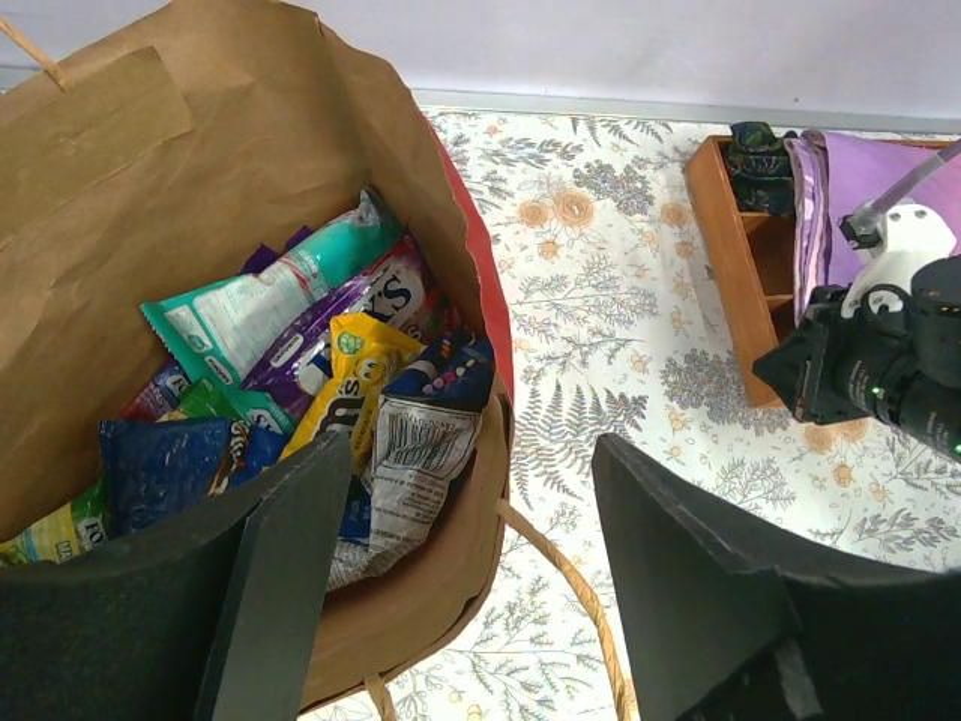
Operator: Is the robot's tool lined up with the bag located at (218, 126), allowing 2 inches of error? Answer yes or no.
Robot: no
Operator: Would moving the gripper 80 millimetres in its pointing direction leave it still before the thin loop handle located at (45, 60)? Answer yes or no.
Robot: yes
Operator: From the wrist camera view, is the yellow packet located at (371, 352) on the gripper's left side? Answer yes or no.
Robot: yes
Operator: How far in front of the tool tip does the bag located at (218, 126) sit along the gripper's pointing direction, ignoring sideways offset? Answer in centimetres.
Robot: 20.5 centimetres
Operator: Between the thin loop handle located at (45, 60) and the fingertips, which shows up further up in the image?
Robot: the thin loop handle located at (45, 60)
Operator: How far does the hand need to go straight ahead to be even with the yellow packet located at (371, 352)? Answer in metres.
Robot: 0.137 metres
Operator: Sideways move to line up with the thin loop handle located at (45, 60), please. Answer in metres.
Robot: left 0.169 metres
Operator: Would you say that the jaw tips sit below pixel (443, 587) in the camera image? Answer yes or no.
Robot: no
